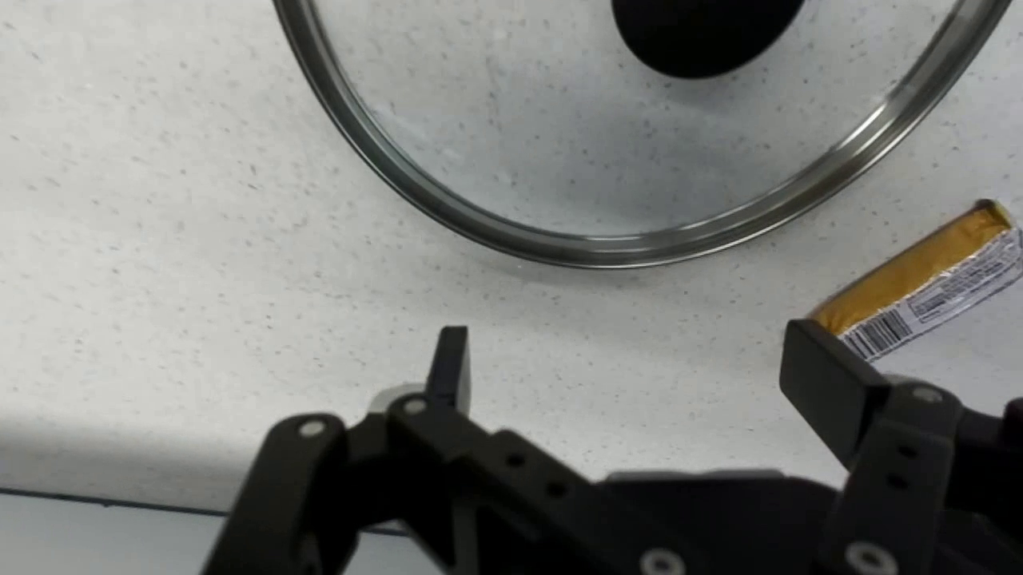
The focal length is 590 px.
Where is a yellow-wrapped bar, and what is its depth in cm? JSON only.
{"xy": [931, 280], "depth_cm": 30.2}
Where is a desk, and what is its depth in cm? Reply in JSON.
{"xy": [201, 280], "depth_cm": 30.0}
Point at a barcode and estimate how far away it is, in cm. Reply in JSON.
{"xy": [879, 331], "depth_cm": 31.3}
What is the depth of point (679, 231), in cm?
29.7
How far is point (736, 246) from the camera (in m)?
0.304
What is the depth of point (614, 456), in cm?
40.6
